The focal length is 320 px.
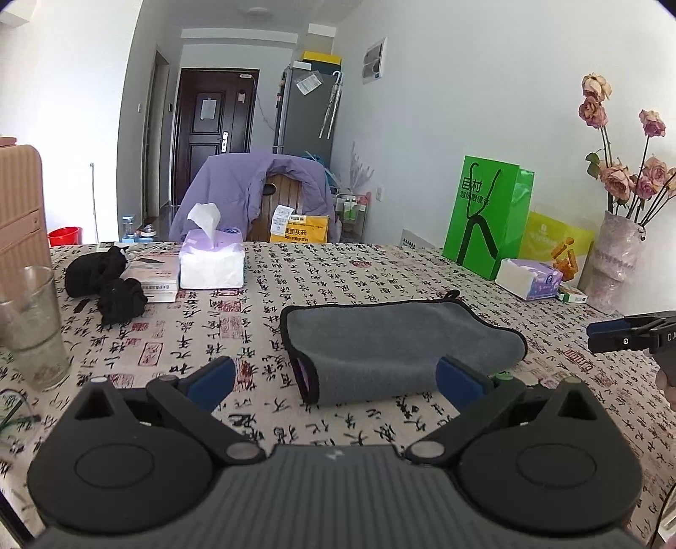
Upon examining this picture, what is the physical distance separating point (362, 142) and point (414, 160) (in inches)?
32.31

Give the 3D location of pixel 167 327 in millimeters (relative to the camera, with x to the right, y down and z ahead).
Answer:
(-215, 58, 359)

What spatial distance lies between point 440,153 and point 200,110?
4056 mm

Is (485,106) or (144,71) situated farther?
(144,71)

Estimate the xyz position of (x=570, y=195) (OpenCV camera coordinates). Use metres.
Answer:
(0.737, -0.272, 0.763)

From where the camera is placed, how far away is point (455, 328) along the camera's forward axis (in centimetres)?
42.7

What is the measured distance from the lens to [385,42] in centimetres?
186.3

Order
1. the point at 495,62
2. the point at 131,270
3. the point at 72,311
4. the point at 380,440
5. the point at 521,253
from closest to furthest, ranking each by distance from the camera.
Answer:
the point at 380,440 < the point at 72,311 < the point at 131,270 < the point at 521,253 < the point at 495,62

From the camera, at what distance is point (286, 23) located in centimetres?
310.6

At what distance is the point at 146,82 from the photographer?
2.353 metres

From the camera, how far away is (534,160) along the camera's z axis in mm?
895

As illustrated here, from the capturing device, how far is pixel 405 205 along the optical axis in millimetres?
1798

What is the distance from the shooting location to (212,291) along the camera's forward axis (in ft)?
1.525

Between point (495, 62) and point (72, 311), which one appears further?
point (495, 62)

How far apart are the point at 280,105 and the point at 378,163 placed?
146.7cm

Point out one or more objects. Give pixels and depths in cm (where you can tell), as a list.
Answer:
- tissue pack (530, 278): 56.8 cm
- grey towel (393, 346): 37.4 cm
- glass (32, 325)
- flower vase (613, 261)
- green bag (486, 219): 67.8 cm
- tissue box (211, 259): 45.0 cm

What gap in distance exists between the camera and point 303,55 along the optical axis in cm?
270.7

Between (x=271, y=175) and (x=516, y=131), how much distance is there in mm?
943
